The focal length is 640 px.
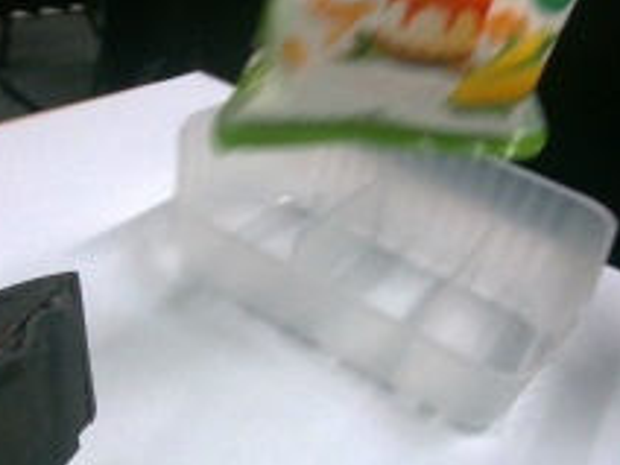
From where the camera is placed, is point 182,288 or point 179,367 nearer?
point 179,367

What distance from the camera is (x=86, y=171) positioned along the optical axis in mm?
471

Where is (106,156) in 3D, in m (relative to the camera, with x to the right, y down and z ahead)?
(-0.153, -0.057, 0.494)

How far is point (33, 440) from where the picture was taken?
0.073 m

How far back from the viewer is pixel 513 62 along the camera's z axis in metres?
0.244

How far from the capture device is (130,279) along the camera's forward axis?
381mm

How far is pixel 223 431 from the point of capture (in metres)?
0.302

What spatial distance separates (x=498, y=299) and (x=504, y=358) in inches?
2.12

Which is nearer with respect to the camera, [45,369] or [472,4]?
[45,369]

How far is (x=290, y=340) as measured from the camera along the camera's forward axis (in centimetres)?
36.2

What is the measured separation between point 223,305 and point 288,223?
102mm

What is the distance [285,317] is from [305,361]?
1.13 inches

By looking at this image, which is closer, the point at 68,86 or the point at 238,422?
the point at 238,422

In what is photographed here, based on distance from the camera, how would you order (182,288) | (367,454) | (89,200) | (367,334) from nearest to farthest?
1. (367,454)
2. (367,334)
3. (182,288)
4. (89,200)

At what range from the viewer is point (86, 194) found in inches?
17.52

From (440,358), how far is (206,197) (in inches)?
6.96

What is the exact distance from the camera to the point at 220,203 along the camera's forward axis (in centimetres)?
41.6

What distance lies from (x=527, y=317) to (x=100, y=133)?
356 millimetres

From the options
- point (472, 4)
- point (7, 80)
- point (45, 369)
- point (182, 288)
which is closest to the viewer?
point (45, 369)

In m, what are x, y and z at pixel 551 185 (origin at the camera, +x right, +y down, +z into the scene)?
(0.147, -0.028, 0.381)

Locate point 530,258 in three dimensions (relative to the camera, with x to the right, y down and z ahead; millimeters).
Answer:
(142, 17, 400)

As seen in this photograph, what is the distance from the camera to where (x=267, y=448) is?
0.976ft

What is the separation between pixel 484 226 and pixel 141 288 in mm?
218
